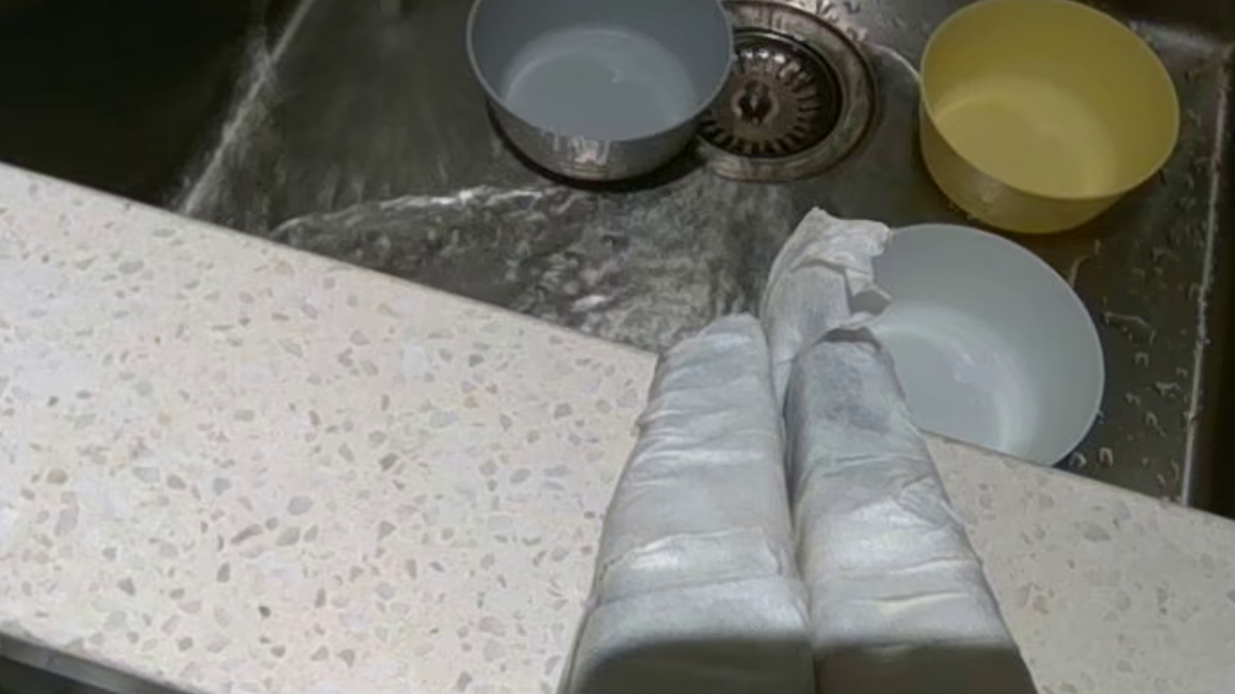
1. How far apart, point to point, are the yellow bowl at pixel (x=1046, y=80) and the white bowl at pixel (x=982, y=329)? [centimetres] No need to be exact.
Approximately 15 centimetres.
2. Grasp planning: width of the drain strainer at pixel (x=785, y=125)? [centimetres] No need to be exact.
Approximately 7 centimetres.
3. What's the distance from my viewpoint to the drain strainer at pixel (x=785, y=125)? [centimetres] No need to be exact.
Approximately 55 centimetres.
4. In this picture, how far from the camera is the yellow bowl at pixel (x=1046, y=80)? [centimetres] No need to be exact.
Approximately 55 centimetres.
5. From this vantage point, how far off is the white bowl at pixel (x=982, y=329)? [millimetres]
Approximately 496 millimetres.
